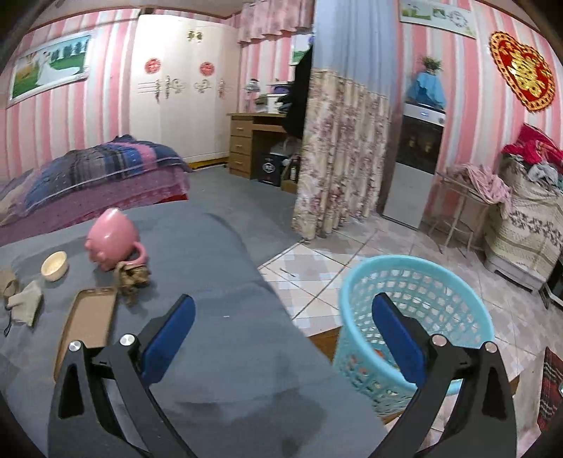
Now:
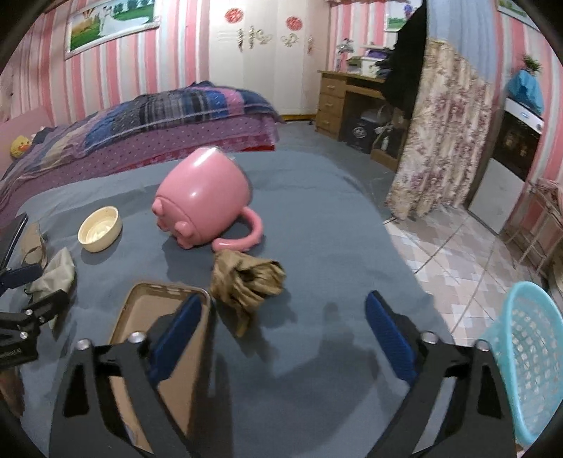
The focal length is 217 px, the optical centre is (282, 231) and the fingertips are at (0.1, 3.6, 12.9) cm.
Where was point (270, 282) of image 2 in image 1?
[142, 275]
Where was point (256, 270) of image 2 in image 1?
[134, 270]
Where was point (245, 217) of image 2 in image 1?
[136, 248]
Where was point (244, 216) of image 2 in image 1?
[135, 247]
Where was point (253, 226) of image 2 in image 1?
[140, 252]
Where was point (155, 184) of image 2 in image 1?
[86, 235]
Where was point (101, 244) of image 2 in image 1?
[57, 275]
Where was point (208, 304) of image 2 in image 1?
[115, 293]
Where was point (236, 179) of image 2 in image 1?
[128, 226]
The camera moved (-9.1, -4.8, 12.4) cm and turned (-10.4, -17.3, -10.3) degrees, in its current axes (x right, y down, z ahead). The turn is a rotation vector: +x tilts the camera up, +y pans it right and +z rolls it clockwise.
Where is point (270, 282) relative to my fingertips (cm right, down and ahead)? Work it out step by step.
In image 1: (142, 275)
Lens distortion: too large to triangulate
Estimated depth: about 13.9 cm
Right of the camera = (x - centre x) * depth / focal length = (270 - 282) * 13.9 / 217 = -0.8 cm
Down from the camera = (y - centre y) * depth / focal length = (282 - 231) * 13.9 / 217 = 3.3 cm
Offset = (right, down, depth) - fingertips = (-0.8, 3.3, 13.9) - (0.1, 3.6, 12.9) = (-0.9, -0.3, 1.0) cm
Between the fingers? maybe
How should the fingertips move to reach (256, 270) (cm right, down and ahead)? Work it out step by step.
In image 1: (134, 270)
Lens distortion: noticeable, but triangulation still works here
Without the rotation = (134, 270) rotated by (10.4, 17.3, 10.3) degrees = (216, 210)
Parallax in y = 210 - 270 = -60 px
Pixels from centre = 210 - 231 = -21 px
Depth = (focal length * move down - pixels from centre * move ahead) / parallax = (217 * (-4.8) - (-21) * 12.4) / (-60) = (-1041.6 - (-260.4)) / (-60) = -781.2 / (-60) = 13.0 cm
Right of the camera = (x - centre x) * depth / focal length = (256 - 282) * 13.0 / 217 = -1.6 cm
Down from the camera = (y - centre y) * depth / focal length = (270 - 231) * 13.0 / 217 = 2.3 cm
Offset = (right, down, depth) - fingertips = (-1.6, 2.3, 13.0) - (0.1, 3.6, 12.9) = (-1.7, -1.3, 0.1) cm
Between the fingers? maybe
